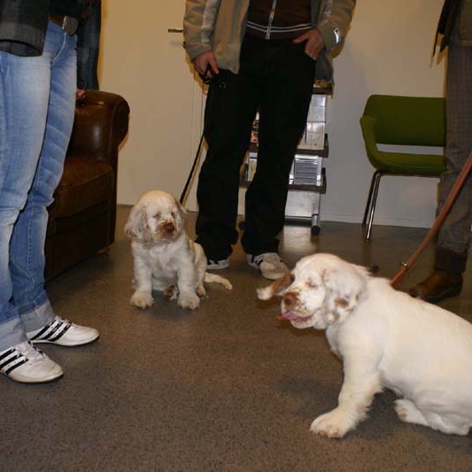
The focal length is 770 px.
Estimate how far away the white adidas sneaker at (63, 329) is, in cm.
242.0
